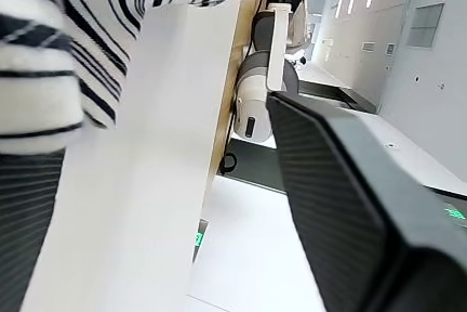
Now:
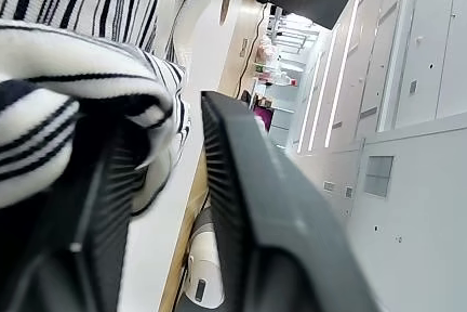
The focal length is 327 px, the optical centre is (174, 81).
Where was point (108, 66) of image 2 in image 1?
out of view
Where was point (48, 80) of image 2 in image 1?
out of view
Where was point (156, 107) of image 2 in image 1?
moved
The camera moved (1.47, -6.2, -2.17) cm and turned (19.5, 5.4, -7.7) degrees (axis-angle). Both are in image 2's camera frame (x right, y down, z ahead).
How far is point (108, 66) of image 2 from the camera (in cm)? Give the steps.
Same point in image 1: out of view, so can't triangulate
Depth ≈ 7.2 cm
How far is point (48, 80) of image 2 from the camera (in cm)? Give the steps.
Same point in image 1: out of view, so can't triangulate
Depth ≈ 6.8 cm
